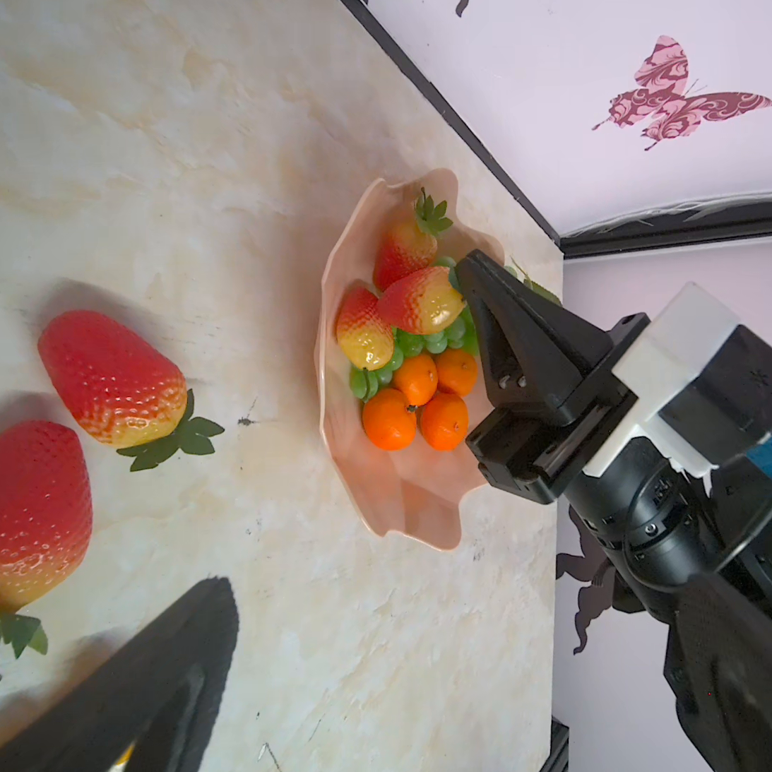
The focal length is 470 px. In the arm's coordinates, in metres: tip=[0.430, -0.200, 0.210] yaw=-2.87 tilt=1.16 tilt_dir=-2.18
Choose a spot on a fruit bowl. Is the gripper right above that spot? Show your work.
Fruit bowl: at (416, 519)
Spot straight below the gripper: (65, 521)
Error right in the picture ≈ 0.199 m
Error up in the picture ≈ -0.031 m
Picture right, in the arm's axes = (cos(yaw), sin(yaw)) = (cos(-2.87), sin(-2.87)) = (-0.963, -0.268)
Picture up, in the arm's axes = (-sin(yaw), cos(yaw)) = (0.268, -0.963)
Move = error right · picture right + error up · picture up = 0.199 · (-0.963, -0.268) + (-0.031) · (0.268, -0.963) = (-0.200, -0.023) m
Goal = tip + move = (0.430, -0.200) + (-0.200, -0.023) = (0.230, -0.223) m
Length of the move = √((-0.200)² + (-0.023)²) = 0.201 m
Lined up (within 0.02 m)? 0.201 ≥ 0.02, so no
